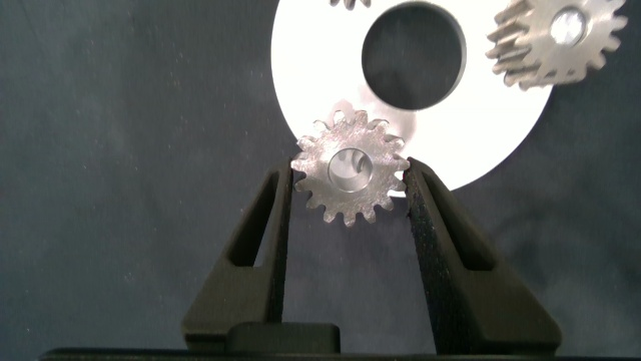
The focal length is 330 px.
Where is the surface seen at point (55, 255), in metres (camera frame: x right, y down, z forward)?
(-0.155, 0.044, 0.188)

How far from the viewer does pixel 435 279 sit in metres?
0.088

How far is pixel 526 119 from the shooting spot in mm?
157

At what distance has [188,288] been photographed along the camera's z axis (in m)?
0.191

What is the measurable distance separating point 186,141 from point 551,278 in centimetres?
21.8

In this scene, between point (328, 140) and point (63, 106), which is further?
point (63, 106)

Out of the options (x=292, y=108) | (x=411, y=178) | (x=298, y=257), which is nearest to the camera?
(x=411, y=178)

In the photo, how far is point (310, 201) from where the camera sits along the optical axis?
0.119 meters

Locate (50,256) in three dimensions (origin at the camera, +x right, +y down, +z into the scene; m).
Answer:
(-0.158, 0.045, 0.189)

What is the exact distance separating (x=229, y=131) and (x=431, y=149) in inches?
4.07

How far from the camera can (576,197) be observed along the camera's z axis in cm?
17.5

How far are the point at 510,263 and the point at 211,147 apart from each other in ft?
0.584

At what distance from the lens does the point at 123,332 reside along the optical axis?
199 millimetres

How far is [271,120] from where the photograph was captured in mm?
168

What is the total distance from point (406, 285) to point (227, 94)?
145 millimetres

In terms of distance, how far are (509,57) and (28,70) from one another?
234 mm

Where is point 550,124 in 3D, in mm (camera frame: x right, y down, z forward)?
(119, -29, 166)

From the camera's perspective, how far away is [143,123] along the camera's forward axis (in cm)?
17.0

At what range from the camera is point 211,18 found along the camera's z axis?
0.520 ft

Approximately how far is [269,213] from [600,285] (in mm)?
203

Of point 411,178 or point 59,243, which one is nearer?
point 411,178

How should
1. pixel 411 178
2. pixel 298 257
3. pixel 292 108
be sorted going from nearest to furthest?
pixel 411 178 → pixel 292 108 → pixel 298 257

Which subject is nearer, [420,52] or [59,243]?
[420,52]
